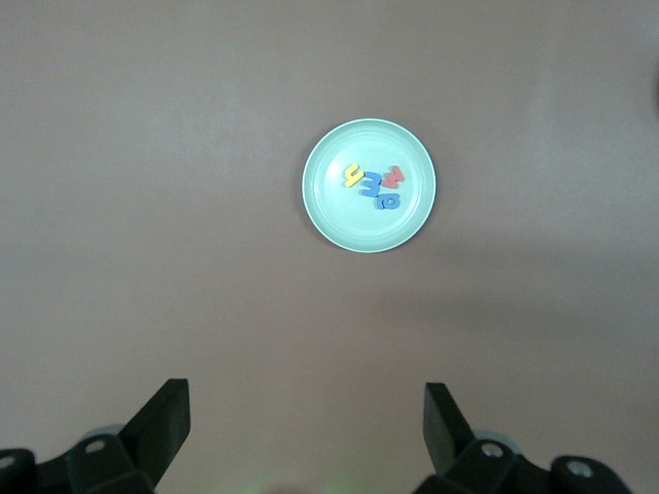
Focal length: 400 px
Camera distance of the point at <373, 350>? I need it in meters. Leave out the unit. 0.669
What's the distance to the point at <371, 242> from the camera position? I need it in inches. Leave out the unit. 24.6
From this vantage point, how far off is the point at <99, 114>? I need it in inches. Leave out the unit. 24.4
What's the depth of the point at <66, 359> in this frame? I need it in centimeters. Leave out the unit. 68.9
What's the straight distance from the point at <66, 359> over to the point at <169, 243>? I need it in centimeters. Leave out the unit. 28.5
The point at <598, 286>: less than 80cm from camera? yes
